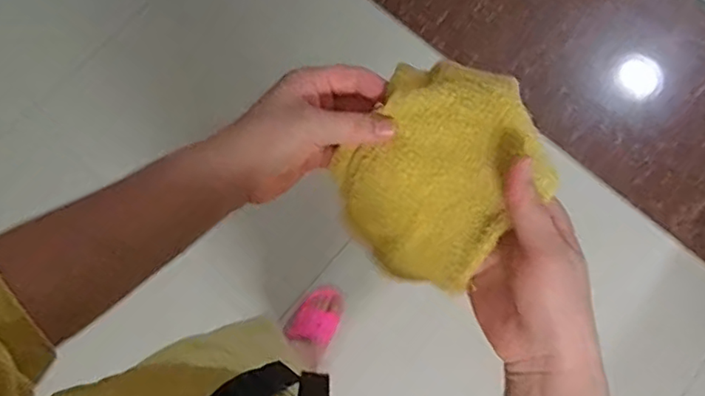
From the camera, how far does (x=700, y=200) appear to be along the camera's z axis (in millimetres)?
1484

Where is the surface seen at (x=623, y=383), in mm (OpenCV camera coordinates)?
(669, 457, 1467)

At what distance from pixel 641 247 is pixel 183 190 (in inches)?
54.49

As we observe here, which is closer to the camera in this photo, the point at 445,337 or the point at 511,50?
the point at 445,337

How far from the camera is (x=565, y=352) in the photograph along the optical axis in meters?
0.333

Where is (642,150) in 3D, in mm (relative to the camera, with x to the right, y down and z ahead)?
(733, -121, 1502)

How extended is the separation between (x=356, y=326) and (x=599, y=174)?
2.469ft

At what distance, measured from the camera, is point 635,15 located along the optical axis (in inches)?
63.94

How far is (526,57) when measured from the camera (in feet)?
5.068

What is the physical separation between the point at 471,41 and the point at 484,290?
4.147 feet

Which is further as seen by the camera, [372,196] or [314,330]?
[314,330]

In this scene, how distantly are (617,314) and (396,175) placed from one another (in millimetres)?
1321

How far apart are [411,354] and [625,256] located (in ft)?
2.168

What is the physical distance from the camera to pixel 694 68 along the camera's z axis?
5.299ft

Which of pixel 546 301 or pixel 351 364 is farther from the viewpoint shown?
pixel 351 364

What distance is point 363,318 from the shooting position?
130.7 cm

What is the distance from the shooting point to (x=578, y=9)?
62.74 inches

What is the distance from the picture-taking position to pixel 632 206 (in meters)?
1.487

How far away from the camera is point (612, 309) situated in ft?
4.996

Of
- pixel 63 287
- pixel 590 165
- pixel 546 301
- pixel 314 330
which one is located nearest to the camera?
pixel 546 301

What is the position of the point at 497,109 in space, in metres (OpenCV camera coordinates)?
(0.089, -0.054, 0.362)

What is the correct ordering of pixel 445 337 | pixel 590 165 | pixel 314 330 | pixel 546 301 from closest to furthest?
pixel 546 301, pixel 445 337, pixel 314 330, pixel 590 165

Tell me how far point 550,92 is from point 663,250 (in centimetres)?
48.0
